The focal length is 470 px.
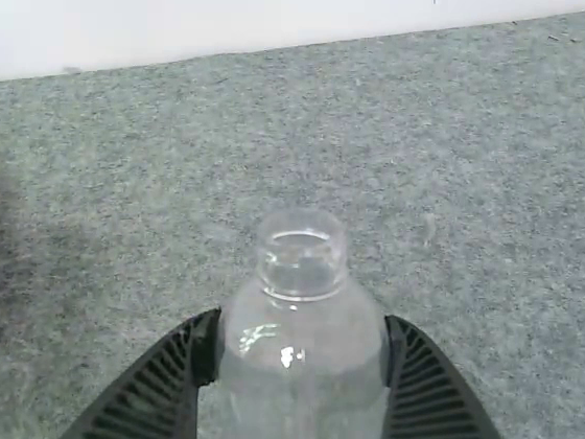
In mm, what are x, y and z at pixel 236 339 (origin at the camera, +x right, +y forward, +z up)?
(-14, 117, -30)

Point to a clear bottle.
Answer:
[303, 254]

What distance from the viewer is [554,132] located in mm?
384

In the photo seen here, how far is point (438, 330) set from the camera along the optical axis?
25.8 cm

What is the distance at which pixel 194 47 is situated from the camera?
0.434 m

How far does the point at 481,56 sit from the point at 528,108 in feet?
0.272

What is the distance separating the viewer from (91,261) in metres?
0.279

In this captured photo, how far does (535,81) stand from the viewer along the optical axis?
0.434 m

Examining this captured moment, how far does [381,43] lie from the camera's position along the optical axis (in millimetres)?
468

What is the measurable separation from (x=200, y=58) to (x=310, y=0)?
0.113 m

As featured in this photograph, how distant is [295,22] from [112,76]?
0.172m

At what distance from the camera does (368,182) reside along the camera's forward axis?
1.099 ft

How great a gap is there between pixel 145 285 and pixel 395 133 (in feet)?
0.732

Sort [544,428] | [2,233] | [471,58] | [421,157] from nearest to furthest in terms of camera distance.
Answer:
1. [544,428]
2. [2,233]
3. [421,157]
4. [471,58]

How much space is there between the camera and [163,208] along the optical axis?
1.017 feet

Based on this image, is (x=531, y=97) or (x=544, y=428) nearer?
(x=544, y=428)

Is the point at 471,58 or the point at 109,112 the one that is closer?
the point at 109,112

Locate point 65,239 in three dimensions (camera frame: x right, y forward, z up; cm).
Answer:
(-13.9, 28.9, -1.3)
